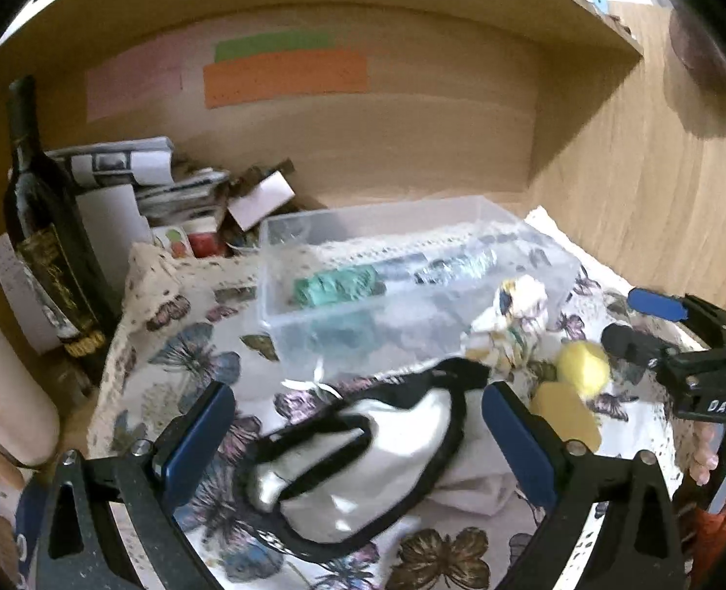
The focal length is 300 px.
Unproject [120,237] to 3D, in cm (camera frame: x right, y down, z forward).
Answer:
(-23.7, -5.7, 21.8)

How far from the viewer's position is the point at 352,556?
10.7 centimetres

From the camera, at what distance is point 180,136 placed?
28.7 cm

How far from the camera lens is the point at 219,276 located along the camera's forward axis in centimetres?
28.5

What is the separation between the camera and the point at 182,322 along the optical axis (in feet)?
0.845

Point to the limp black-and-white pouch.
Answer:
(359,452)

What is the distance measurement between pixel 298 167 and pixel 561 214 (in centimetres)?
43.2

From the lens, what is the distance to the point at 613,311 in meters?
0.237

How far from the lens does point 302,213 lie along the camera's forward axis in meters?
0.288

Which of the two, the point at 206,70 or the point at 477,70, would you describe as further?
the point at 477,70

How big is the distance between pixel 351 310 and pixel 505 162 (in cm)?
44.7

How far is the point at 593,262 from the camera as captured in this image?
0.351 meters

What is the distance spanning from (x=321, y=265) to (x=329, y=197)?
0.409 feet

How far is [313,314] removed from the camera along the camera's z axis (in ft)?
0.540

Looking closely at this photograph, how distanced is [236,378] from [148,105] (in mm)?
350

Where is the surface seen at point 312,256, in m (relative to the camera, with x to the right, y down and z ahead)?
(-0.057, -0.043, 0.335)

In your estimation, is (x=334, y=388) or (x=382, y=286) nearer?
(x=334, y=388)

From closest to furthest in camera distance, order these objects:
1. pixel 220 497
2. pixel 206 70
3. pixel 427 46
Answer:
pixel 220 497 → pixel 206 70 → pixel 427 46
